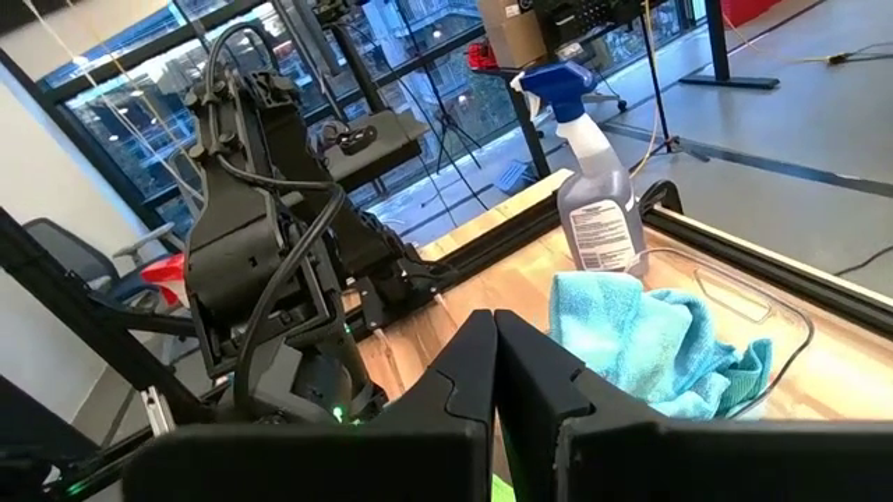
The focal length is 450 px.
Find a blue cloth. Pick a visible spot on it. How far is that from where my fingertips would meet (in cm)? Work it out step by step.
Where the fingertips would meet: pixel (499, 327), depth ≈ 10.9 cm
Blue cloth: pixel (636, 333), depth ≈ 33.2 cm
Ahead = object depth − fingertip depth = 33.2 − 10.9 = 22.3 cm
Right of the fingertips ≈ 12.3 cm
Down from the fingertips ≈ 4.3 cm
Straight-line distance = √(ahead² + right² + down²) = √(22.3² + 12.3² + 4.3²) = 25.8 cm
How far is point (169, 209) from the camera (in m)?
3.417
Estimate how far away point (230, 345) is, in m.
0.263
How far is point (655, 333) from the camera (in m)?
0.332
